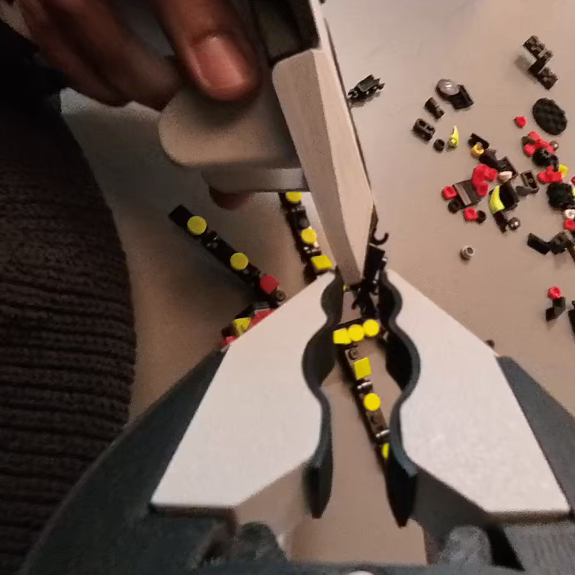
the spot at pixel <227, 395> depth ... 86 millimeters
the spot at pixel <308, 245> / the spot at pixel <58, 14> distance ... 123 millimeters
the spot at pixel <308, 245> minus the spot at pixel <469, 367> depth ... 135 millimeters
